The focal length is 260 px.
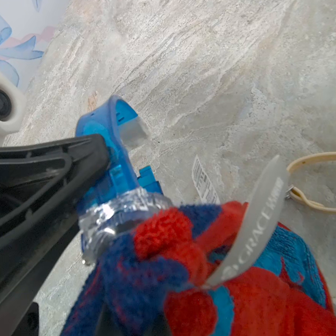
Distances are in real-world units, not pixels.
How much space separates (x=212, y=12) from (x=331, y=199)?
25.9cm

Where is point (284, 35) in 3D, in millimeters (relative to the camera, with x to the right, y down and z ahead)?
(130, -141, 300)

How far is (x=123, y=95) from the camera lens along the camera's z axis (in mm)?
374

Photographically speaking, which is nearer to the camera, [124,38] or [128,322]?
[128,322]

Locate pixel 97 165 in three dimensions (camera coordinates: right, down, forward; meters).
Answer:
(-0.024, -0.001, 0.086)

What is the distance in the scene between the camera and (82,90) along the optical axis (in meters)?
0.416

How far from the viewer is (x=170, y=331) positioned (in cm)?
7.3

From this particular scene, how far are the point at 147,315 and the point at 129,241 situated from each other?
0.018 metres

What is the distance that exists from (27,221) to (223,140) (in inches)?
9.65

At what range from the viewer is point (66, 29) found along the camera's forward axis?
0.487 m

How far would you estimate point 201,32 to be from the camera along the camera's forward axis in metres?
0.348

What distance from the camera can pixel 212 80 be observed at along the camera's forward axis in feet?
1.055

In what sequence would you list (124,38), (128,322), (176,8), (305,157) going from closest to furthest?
(128,322) → (305,157) → (176,8) → (124,38)

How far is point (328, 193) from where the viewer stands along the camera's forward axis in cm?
24.7

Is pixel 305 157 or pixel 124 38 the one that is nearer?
pixel 305 157

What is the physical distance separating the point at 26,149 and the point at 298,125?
255mm

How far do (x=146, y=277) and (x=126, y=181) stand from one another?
0.093 feet

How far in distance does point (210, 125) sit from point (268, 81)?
2.99 inches

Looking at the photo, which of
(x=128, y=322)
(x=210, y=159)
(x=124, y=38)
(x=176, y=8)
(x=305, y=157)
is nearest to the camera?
(x=128, y=322)

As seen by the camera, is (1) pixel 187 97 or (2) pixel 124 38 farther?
(2) pixel 124 38

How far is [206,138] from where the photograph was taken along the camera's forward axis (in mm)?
304

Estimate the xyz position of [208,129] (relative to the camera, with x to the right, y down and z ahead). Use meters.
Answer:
(0.045, -0.043, 0.306)

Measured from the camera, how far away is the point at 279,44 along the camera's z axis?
0.299 metres
